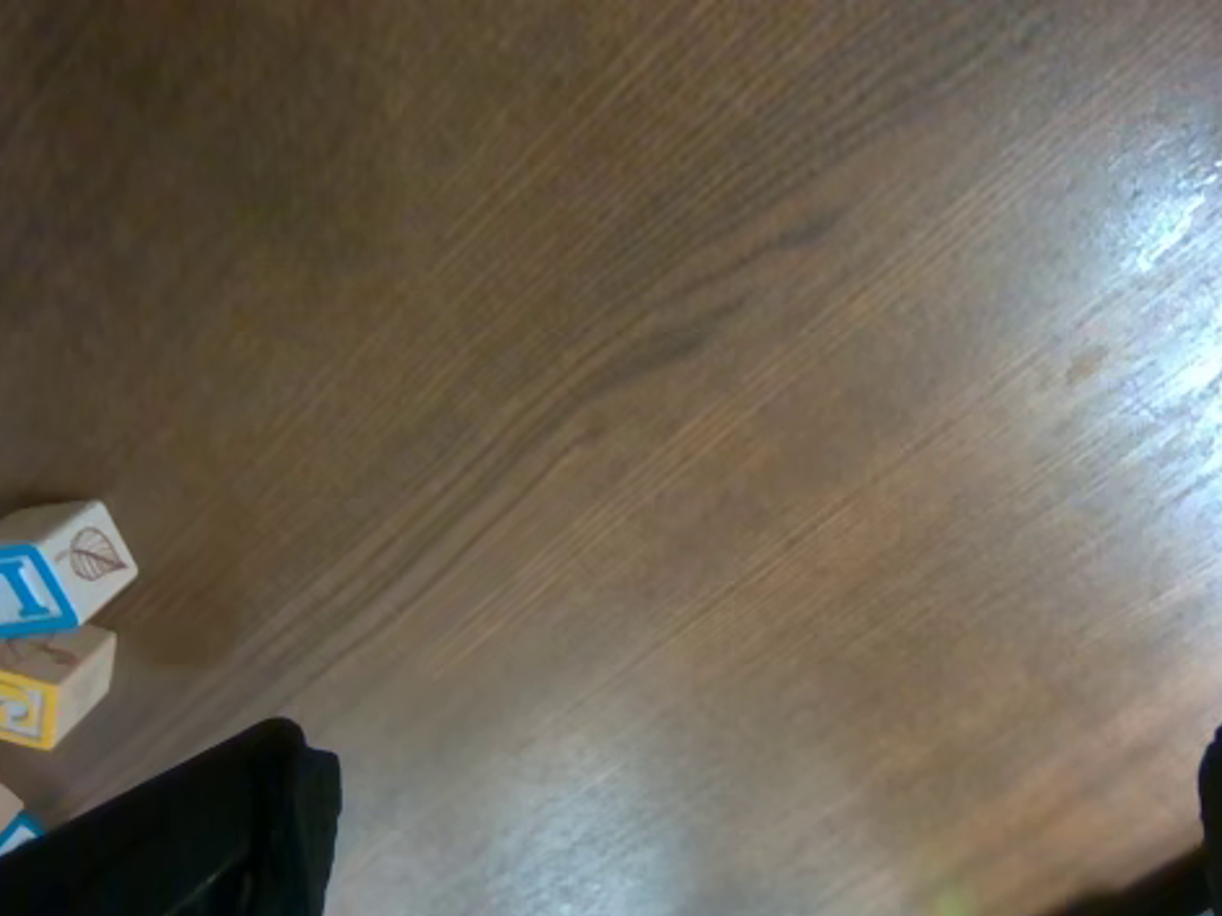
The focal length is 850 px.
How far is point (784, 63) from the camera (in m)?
0.227
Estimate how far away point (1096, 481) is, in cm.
28.4
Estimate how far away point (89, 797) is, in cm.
33.1
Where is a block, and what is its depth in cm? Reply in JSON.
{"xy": [45, 566], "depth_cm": 25.2}
